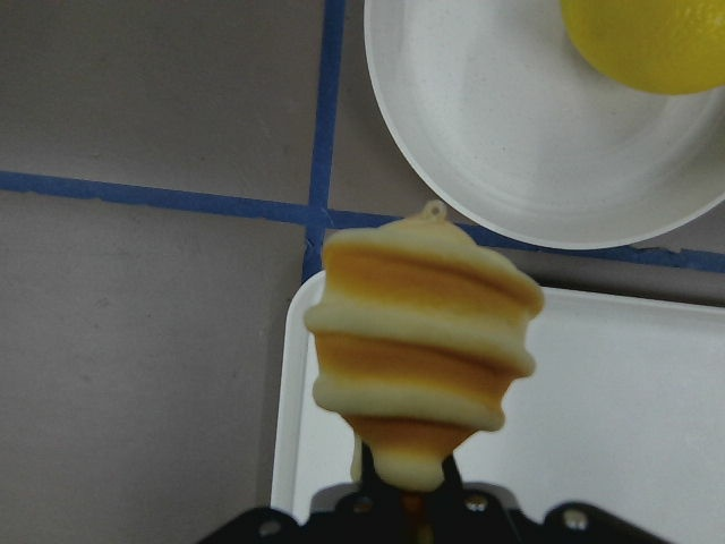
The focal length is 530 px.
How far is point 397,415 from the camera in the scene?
0.385 feet

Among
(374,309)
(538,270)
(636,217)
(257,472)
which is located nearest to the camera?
(374,309)

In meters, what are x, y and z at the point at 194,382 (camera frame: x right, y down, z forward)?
(-0.094, 0.061, 0.291)

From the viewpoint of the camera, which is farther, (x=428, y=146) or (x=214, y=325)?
(x=214, y=325)

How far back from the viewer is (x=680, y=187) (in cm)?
24.5

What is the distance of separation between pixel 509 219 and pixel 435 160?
45 millimetres

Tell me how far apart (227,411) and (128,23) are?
0.681ft

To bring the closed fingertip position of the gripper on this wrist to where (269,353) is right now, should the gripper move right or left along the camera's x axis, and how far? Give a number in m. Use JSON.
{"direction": "left", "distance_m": 0.064}

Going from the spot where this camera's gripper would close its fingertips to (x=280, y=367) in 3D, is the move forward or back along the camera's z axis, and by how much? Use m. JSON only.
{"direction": "forward", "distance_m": 0.127}

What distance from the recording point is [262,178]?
10.64 inches

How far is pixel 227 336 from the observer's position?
28.6 cm

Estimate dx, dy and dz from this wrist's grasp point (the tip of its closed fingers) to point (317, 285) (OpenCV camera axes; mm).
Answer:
(-36, -51, 108)

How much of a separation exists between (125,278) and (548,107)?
0.768 feet

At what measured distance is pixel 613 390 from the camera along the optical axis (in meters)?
0.281

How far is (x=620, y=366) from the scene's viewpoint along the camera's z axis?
0.278 meters

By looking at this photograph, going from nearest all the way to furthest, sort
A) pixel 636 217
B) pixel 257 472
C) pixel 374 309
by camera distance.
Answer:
pixel 374 309 → pixel 636 217 → pixel 257 472

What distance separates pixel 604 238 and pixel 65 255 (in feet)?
0.896

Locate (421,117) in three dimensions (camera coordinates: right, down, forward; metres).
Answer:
(0.027, -0.074, 0.251)

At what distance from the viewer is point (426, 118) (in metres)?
0.252

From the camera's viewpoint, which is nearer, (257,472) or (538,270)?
(538,270)

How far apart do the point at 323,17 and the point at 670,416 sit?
0.896 feet

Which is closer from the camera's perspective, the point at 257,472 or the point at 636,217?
the point at 636,217

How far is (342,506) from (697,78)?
212 millimetres

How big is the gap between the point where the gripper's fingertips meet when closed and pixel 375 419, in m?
0.047

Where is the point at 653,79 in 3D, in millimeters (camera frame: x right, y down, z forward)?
(119, -80, 218)

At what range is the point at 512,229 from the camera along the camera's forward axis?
0.242 m

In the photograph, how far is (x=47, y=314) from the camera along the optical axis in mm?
287
